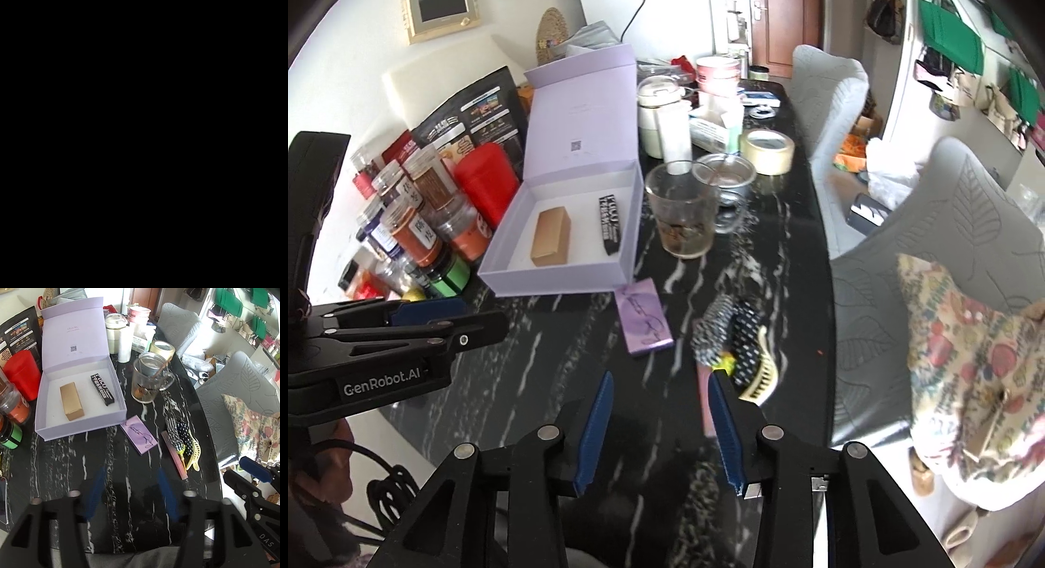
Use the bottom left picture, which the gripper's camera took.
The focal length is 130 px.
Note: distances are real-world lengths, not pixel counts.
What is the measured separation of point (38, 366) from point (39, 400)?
183 mm

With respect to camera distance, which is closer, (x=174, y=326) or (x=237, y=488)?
(x=237, y=488)

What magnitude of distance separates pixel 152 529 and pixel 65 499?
26.9 cm

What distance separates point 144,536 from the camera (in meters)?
0.227

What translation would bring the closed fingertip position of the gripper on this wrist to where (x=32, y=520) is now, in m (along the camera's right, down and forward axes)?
(-0.047, 0.008, -0.089)

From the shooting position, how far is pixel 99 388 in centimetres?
34.8

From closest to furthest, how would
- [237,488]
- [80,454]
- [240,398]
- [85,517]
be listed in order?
[85,517] → [237,488] → [80,454] → [240,398]

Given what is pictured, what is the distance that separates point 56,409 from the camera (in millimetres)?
317

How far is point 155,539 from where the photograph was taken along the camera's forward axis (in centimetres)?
22.6

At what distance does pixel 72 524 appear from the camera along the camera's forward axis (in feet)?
0.150

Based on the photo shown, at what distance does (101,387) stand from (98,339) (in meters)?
0.175

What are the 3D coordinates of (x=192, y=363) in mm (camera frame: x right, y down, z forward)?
(755, -909, 1609)

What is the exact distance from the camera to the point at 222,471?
1086 mm

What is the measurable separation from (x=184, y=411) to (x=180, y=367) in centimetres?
22.9

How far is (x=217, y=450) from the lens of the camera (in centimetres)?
47.9

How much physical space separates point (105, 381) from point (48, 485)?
339 mm

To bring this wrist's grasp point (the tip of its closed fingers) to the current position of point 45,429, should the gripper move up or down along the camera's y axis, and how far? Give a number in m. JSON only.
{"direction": "up", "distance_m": 0.039}

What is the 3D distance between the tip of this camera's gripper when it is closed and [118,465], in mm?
173

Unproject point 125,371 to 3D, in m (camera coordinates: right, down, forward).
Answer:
(-0.049, -0.196, 0.427)

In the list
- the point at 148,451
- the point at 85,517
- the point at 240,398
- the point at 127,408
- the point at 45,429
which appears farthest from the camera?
the point at 240,398

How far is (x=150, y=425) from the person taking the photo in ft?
1.152

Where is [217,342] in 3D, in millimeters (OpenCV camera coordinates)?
(1298, -1397, 1557)

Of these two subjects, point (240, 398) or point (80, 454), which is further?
point (240, 398)

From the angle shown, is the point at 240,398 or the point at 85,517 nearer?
the point at 85,517

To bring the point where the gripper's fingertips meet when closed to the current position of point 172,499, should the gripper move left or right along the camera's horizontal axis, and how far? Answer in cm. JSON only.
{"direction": "right", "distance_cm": 3.1}

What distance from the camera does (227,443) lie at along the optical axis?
0.446 meters

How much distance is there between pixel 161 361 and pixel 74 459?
412 mm
